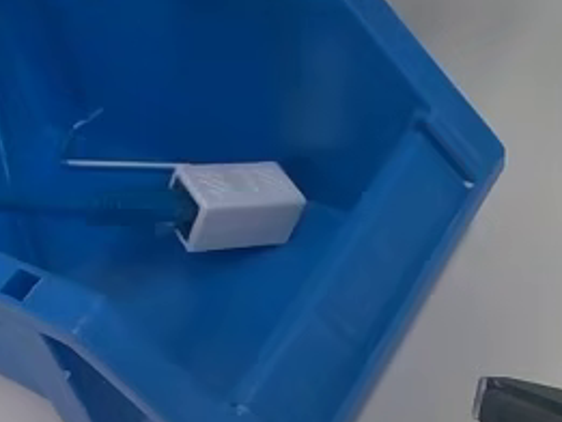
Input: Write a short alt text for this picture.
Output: A small white hollow block lies in a blue plastic bin on a pale surface.
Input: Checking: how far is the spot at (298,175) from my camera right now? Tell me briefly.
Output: It's about 10.5 inches away.
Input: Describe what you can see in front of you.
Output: A blue plastic bin sits on a pale grey surface, with a small white boxy piece lying inside it. A blue cable-like or rod-like part leads into the open end of the white piece, and a thin pale strip sticks out beside it. A dark object pokes in at the lower right corner of the view.
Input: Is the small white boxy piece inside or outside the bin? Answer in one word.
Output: Inside
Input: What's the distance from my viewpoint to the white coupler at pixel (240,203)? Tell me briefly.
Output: Its depth is about 10.0 inches.
